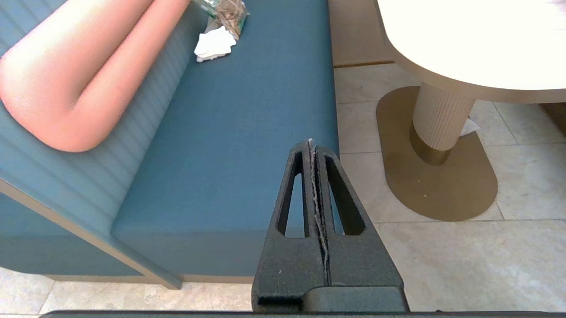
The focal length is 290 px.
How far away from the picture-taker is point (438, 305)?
2.706ft

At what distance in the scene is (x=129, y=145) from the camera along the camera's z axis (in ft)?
2.211

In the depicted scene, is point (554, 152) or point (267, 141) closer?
point (267, 141)

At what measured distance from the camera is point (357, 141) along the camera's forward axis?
1.238 m

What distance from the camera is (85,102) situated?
1.643ft

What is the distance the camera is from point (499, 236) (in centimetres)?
91.8

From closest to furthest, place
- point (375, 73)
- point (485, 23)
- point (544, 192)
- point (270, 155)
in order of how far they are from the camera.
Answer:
point (485, 23)
point (270, 155)
point (544, 192)
point (375, 73)

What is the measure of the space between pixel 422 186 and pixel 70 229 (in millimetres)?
1065

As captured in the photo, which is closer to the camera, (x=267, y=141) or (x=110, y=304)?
(x=267, y=141)

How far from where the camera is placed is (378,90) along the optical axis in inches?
55.22

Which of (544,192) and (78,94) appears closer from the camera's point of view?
(78,94)

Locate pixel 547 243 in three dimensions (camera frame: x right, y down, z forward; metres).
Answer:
(0.822, 0.250, 0.883)

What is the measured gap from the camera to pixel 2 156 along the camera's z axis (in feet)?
1.360

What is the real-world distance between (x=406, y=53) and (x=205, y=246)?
0.539 m

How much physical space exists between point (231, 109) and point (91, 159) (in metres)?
0.349

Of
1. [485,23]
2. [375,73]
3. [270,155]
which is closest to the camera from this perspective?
[485,23]

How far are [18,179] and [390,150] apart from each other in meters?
1.130

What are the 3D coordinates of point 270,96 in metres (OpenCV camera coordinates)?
(-0.034, -0.183, 0.782)

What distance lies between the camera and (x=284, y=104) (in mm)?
755

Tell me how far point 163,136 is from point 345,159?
0.725m

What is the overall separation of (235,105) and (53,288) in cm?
102.4

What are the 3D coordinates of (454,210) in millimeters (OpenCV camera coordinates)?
(599, 166, 993)

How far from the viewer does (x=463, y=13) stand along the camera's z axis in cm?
43.3
